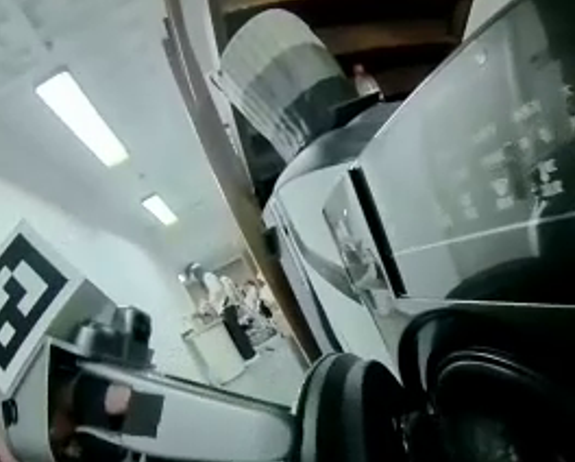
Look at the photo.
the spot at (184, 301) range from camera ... 5.122 meters
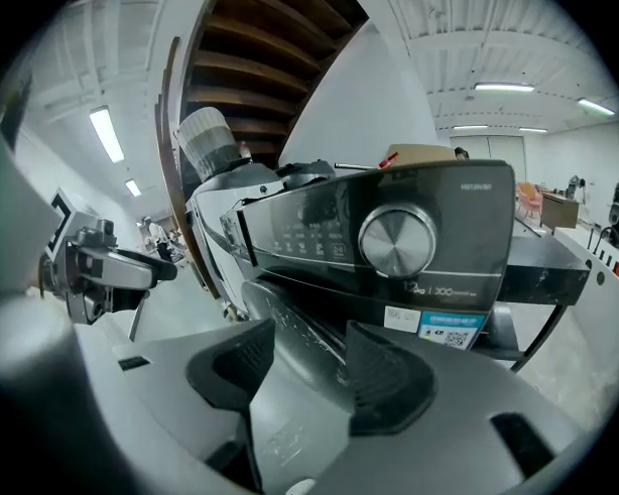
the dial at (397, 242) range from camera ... 0.115 meters
